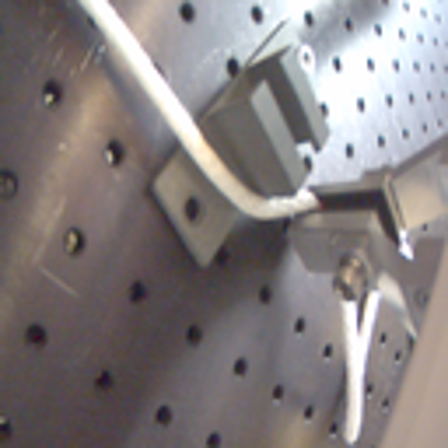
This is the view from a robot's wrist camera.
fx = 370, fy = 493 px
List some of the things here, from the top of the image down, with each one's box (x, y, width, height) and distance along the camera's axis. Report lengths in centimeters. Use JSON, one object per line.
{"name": "white cable", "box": [77, 0, 241, 220], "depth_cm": 12.9}
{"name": "gray metal bracket", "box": [154, 21, 175, 245], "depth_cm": 11.2}

